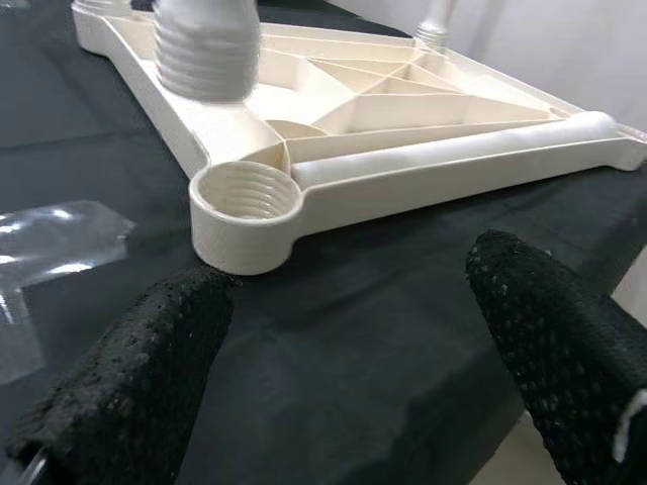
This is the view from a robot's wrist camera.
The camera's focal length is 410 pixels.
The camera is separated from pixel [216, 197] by 210 millimeters.
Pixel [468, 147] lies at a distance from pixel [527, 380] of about 257 millimeters.
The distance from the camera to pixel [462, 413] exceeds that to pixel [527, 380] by 110 millimeters.
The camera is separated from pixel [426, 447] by 168 millimeters.
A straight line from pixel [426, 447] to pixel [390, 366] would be 35 millimeters long.
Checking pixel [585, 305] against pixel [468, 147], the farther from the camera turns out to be pixel [468, 147].
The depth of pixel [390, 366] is 185 millimeters.
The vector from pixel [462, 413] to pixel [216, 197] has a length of 156 millimeters.
